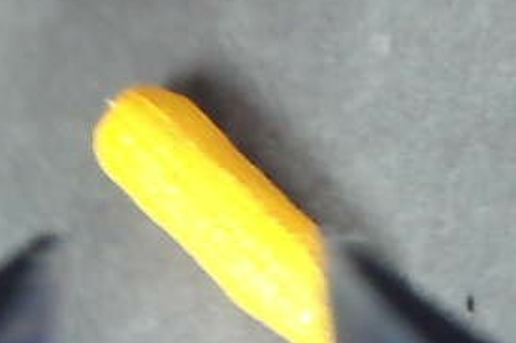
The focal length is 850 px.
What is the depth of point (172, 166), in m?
0.314
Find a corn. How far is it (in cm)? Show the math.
Pixel: (157, 144)
Endpoints: (198, 260), (273, 184)
Apparent size = √((273 - 198)² + (260 - 184)²) = 107 px
Real size ≈ 3.9 cm
Depth = focal length × real size / apparent size = 850 × 3.9 / 107 = 31.0 cm
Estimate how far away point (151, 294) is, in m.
0.345
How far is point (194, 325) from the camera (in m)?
0.332
